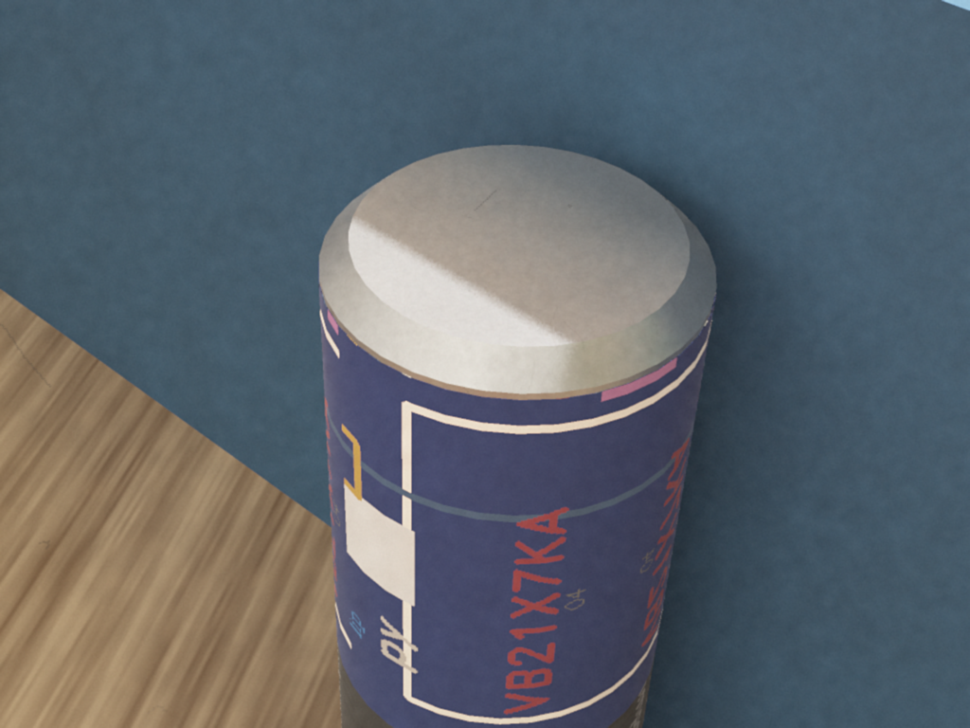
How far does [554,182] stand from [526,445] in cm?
4.2

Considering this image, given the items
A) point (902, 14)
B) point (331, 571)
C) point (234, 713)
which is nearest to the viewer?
point (902, 14)

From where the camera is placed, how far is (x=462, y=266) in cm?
18.9

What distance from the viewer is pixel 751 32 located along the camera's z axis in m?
0.191

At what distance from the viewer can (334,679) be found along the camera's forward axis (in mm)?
303

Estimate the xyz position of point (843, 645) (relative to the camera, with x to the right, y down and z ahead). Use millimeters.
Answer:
(58, 45, 237)

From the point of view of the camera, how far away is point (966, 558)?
8.28 inches

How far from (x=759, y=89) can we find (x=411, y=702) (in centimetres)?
10.3

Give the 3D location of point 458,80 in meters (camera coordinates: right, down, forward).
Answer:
(-0.004, -0.045, 0.234)

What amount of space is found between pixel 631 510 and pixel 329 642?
130mm

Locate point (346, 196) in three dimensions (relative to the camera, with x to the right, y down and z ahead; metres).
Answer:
(-0.025, -0.031, 0.270)

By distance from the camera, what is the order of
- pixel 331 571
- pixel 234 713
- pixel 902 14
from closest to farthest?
pixel 902 14
pixel 234 713
pixel 331 571

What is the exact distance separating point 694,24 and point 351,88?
0.249ft

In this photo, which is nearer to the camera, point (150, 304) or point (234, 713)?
point (234, 713)

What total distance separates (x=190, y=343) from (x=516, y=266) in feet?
0.543

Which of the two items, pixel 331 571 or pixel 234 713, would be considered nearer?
pixel 234 713

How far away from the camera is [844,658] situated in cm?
23.8

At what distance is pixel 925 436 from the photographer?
0.671 ft

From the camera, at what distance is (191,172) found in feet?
0.991

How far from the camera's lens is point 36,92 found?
1.084 ft

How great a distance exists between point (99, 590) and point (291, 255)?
88mm

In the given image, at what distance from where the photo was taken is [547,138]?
0.744 ft
